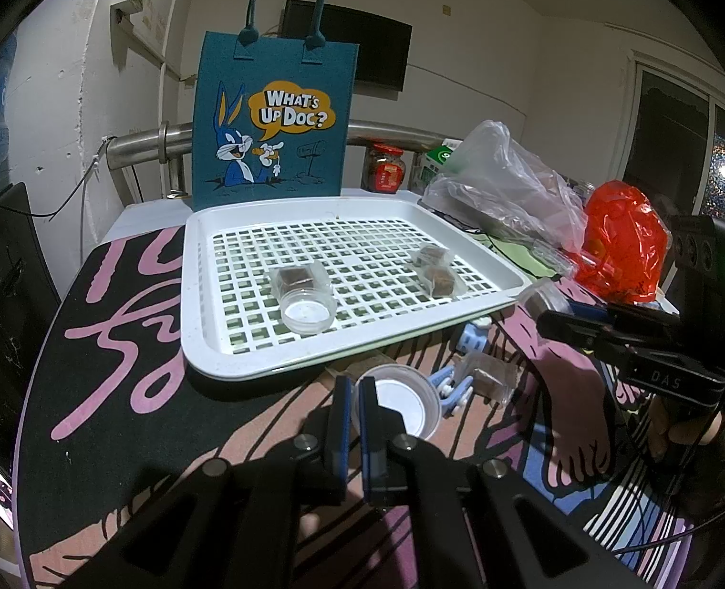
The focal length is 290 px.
closer to viewer the blue cartoon tote bag at (273, 128) vs the spot at (561, 138) - The blue cartoon tote bag at (273, 128)
the spot at (243, 347) range from camera - 183 mm
the spot at (343, 87) z-depth - 409 mm
